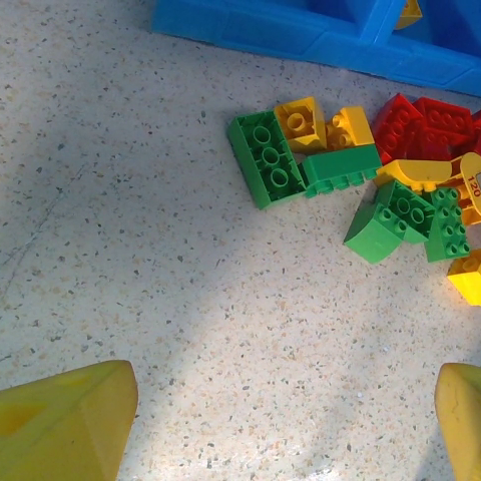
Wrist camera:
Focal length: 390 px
- Which side of the green lego at (258, 140), left or right as the camera sees it, would you poke so that it slides farther from the green brick at (447, 243)?
- right
- Viewed upside down, would the green lego at (258, 140) look higher in the photo than the green brick at (447, 243)?
- no
- Between the claim that the green lego at (258, 140) is further left than the green brick at (447, 243) and the claim that the green brick at (447, 243) is further left than the green lego at (258, 140), which is correct, the second claim or the first claim?
- the first claim
